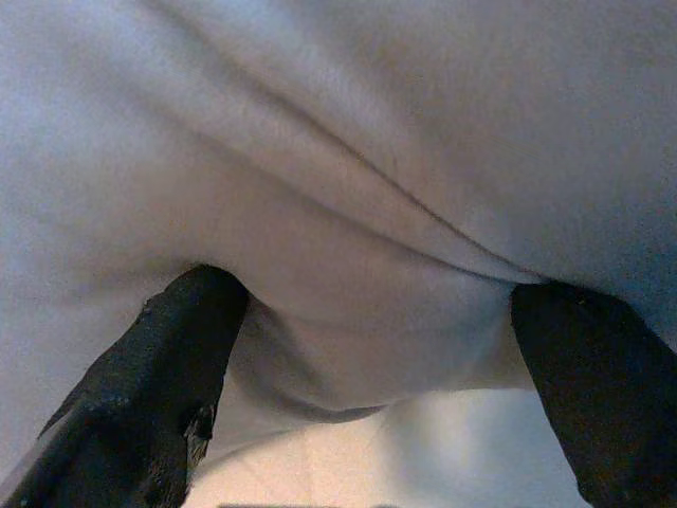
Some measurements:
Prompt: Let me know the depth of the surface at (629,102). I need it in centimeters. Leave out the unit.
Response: 6.2

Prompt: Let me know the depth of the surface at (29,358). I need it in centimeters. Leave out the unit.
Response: 10.6

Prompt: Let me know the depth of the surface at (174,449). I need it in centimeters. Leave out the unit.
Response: 6.5

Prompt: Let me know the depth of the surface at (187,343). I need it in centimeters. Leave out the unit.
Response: 7.0

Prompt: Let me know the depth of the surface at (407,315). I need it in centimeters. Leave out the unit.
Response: 9.0

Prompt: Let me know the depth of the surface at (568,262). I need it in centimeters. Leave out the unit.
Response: 8.1

